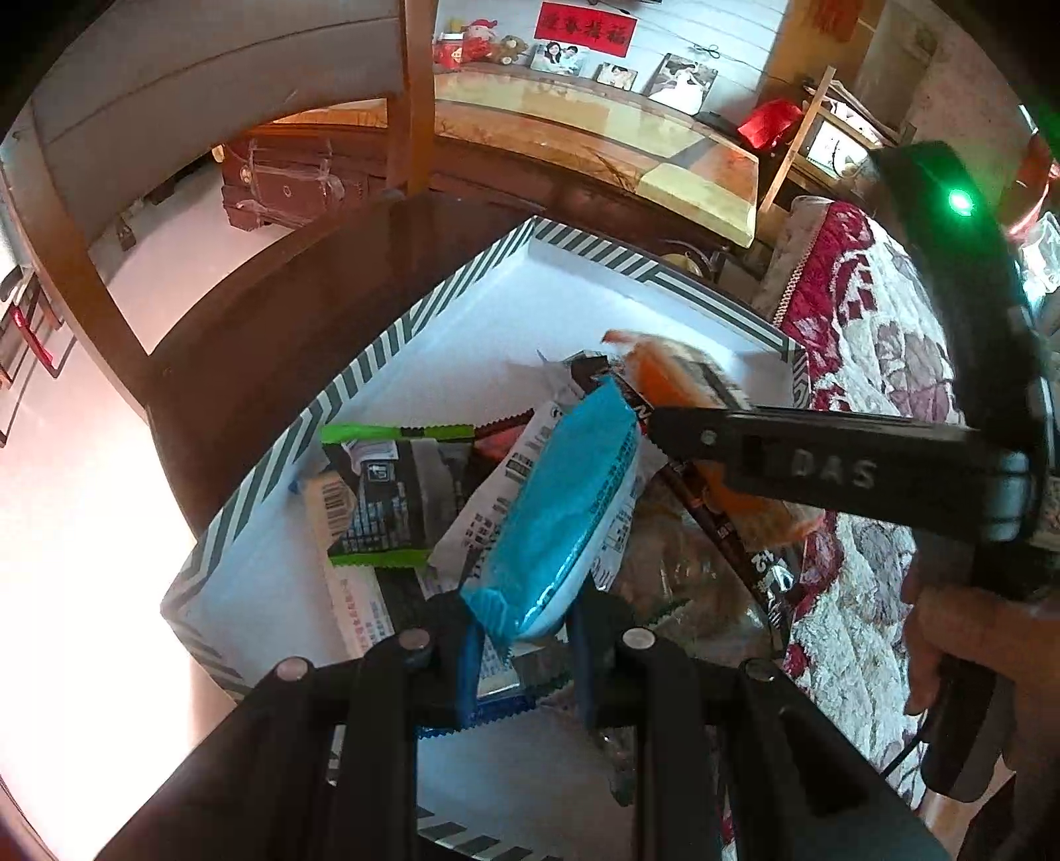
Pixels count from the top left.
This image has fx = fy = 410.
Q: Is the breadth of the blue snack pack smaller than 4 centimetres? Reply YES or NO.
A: YES
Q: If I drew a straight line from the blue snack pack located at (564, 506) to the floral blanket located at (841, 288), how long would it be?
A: Roughly 50.1 centimetres in a straight line.
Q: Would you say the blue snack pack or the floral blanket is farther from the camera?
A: The floral blanket is deeper.
